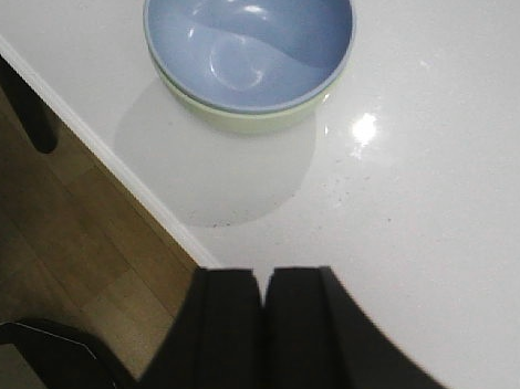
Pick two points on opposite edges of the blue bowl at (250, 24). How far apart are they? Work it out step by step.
Real span ≈ 13.4 cm
Opposite edges: (144, 22), (353, 22)
Apparent span = 353 - 144 = 209 px
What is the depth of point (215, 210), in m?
0.364
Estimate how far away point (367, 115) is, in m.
0.404
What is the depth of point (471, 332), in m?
0.335
